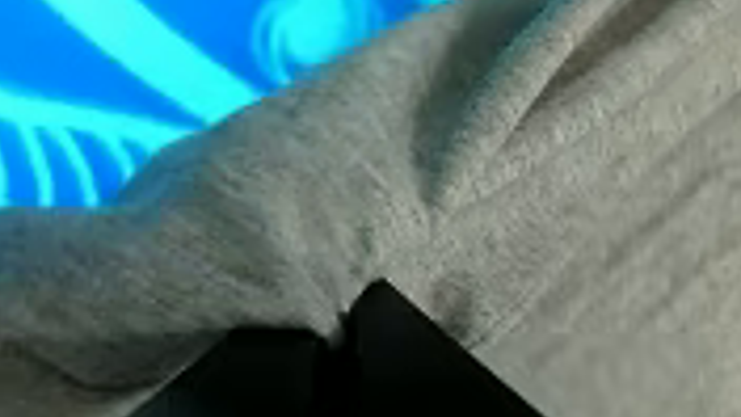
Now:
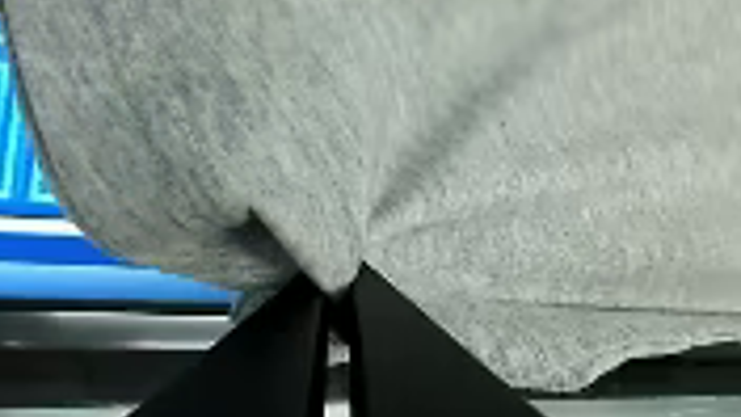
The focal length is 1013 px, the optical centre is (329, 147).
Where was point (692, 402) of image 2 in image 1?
out of view
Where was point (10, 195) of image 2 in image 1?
out of view
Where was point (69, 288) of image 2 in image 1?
out of view
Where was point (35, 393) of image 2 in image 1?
out of view
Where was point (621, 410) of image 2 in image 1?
out of view
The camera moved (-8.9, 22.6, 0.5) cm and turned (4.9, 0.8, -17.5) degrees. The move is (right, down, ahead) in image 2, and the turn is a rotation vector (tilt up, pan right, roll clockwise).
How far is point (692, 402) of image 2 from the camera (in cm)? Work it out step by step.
Same point in image 1: out of view, so can't triangulate
Depth ~ 41.5 cm
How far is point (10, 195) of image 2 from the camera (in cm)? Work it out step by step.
Same point in image 1: out of view, so can't triangulate
Depth ~ 29.4 cm
